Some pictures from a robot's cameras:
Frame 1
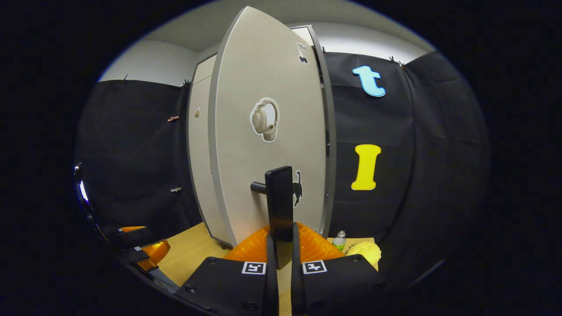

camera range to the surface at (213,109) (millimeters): 93
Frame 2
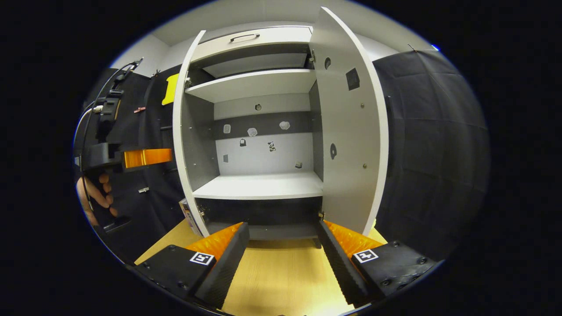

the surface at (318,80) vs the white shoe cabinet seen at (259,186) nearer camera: surface at (318,80)
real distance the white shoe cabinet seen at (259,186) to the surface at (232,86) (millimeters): 412
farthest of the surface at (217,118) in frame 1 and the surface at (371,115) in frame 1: surface at (371,115) in frame 1
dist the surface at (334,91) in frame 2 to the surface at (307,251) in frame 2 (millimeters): 581
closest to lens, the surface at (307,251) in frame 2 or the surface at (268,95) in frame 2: surface at (307,251) in frame 2
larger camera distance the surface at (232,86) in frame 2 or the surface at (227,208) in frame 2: surface at (227,208) in frame 2
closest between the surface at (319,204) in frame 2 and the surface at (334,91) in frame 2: surface at (334,91) in frame 2
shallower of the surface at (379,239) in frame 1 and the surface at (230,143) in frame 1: surface at (230,143) in frame 1
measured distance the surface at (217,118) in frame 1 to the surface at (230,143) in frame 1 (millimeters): 25
